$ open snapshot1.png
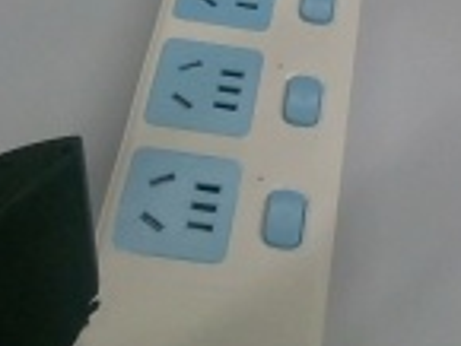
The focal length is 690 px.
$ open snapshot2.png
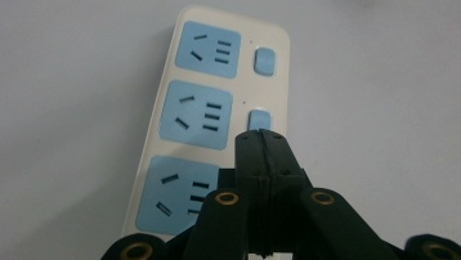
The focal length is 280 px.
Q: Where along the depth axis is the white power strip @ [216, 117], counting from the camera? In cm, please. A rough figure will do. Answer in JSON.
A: {"value_cm": 14}
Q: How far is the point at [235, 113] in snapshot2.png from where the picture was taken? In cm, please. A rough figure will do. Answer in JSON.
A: {"value_cm": 15}
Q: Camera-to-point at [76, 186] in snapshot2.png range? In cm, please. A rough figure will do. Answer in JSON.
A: {"value_cm": 15}
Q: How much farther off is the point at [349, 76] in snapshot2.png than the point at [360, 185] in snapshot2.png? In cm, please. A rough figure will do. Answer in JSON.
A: {"value_cm": 3}
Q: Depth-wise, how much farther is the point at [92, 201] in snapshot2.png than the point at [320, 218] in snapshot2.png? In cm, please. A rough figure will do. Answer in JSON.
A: {"value_cm": 8}
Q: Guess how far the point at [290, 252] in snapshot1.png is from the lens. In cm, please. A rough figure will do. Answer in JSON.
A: {"value_cm": 21}
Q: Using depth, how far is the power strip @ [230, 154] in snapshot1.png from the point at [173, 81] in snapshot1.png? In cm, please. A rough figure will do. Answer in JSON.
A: {"value_cm": 3}
